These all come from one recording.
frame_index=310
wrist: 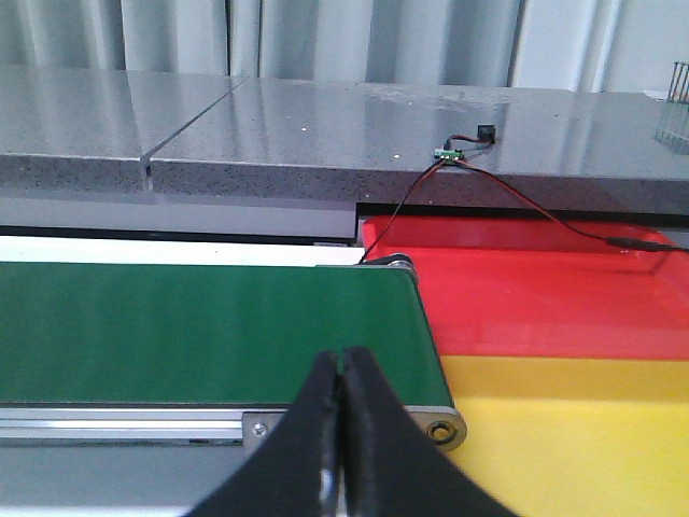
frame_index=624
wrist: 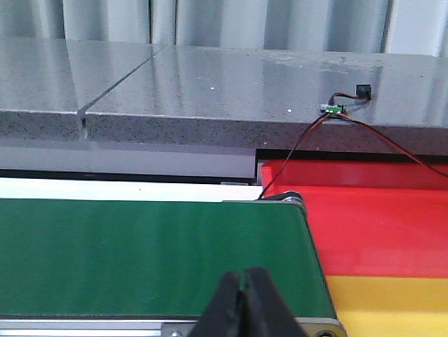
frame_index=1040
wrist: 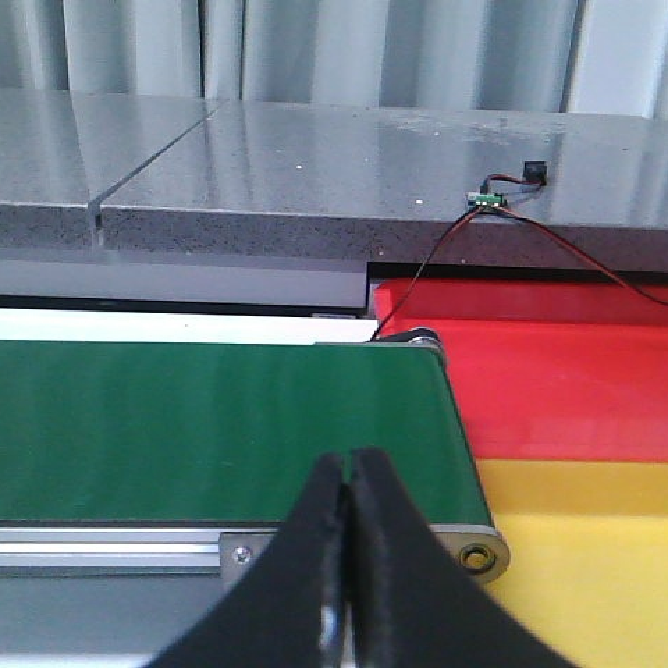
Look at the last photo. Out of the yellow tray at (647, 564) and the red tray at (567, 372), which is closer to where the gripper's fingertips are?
The yellow tray
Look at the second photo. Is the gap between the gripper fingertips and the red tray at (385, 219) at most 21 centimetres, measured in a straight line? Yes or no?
No
